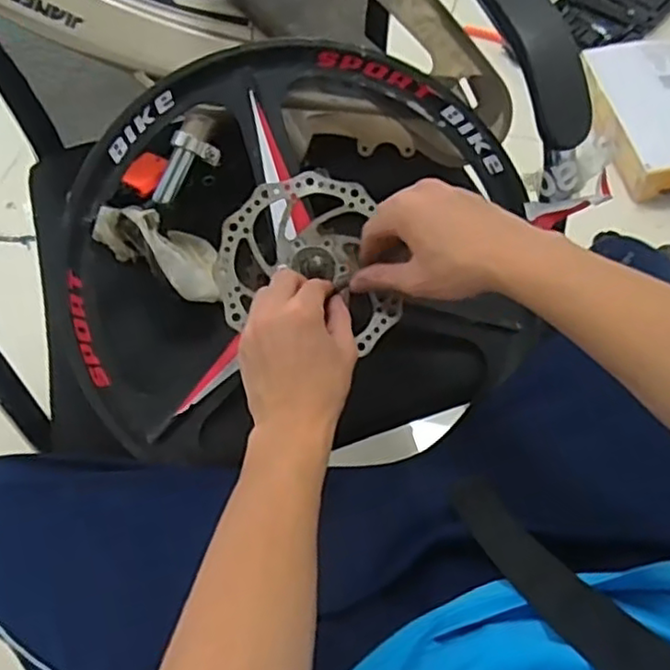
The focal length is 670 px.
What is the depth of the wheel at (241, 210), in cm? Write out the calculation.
Endpoints: (68, 319), (538, 322)
Physical span ≈ 40.2 cm
Span in pixels = √((538 − 68)² + (322 − 319)²) = 470 px
Depth = focal length × physical span / span in pixels = 670 × 40.2 / 470 = 57.3 cm
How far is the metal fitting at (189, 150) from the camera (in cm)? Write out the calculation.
Endpoints: (202, 105), (168, 205)
Physical span ≈ 10.3 cm
Span in pixels = √((202 − 168)² + (205 − 105)²) = 106 px
Depth = focal length × physical span / span in pixels = 670 × 10.3 / 106 = 65.1 cm
